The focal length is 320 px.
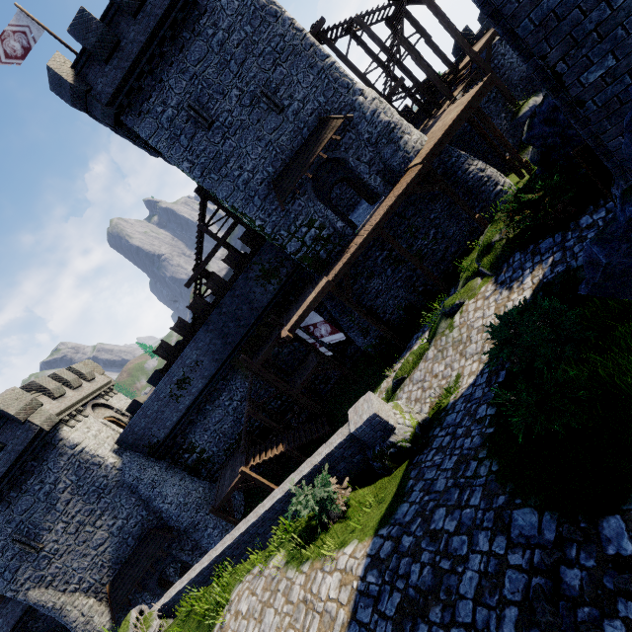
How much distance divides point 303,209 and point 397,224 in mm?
5749

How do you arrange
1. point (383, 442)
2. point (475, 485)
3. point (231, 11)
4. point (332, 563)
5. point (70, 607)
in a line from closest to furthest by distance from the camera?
point (475, 485)
point (332, 563)
point (383, 442)
point (231, 11)
point (70, 607)

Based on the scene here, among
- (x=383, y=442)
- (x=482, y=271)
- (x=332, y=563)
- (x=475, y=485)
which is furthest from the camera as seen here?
(x=482, y=271)

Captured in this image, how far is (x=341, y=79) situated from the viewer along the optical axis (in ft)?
57.3

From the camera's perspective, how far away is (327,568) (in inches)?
261

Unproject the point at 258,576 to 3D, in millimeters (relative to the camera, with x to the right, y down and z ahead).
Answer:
(-1580, 7115, 8641)

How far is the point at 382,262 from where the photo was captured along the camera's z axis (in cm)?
1945

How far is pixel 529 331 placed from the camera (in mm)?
7246

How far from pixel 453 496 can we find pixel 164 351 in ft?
69.3

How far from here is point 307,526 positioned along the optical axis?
879 cm

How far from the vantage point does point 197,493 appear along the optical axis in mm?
21656

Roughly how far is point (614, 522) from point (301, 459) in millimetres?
17394

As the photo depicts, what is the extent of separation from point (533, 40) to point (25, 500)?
29.8m

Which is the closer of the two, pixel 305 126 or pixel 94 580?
pixel 305 126

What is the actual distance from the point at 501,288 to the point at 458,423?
522 centimetres

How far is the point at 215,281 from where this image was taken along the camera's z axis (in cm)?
2203

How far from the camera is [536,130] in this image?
33.8 feet

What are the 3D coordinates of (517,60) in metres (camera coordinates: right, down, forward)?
(13.66, -17.27, 21.38)

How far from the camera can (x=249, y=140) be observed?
17.8 m

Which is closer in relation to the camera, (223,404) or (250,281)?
(250,281)

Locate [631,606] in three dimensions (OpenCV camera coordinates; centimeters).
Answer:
(316, 292, 317)

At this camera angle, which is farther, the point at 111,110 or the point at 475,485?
the point at 111,110

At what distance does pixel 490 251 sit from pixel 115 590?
29396mm
